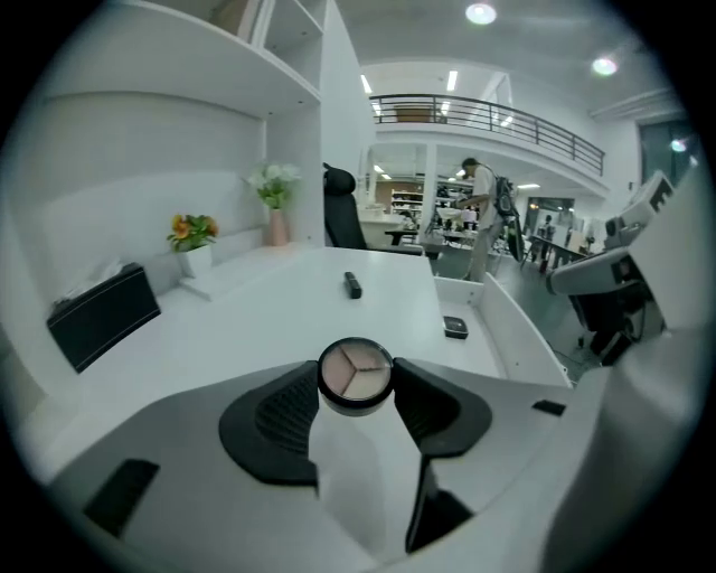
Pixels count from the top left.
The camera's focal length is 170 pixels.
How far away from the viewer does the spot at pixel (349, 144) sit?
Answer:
Roughly 114.6 centimetres.
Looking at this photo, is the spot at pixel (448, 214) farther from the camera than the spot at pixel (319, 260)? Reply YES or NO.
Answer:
YES.
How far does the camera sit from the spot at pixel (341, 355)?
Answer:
Roughly 9.6 centimetres.
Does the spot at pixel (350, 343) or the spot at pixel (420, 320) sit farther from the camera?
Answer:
The spot at pixel (420, 320).
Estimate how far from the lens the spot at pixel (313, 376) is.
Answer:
Roughly 8.3 centimetres.
